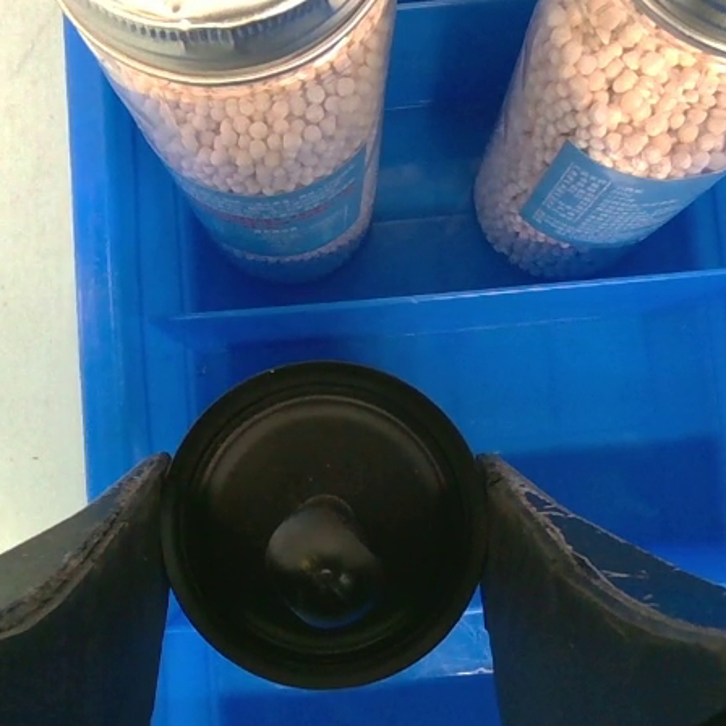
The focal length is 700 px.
**Question:** How far is the black-lidded jar located at (323, 543) from my fingertips in centimeters? A rough figure will do. Reply in plain English.
**Answer:** Around 4 cm, I'd say.

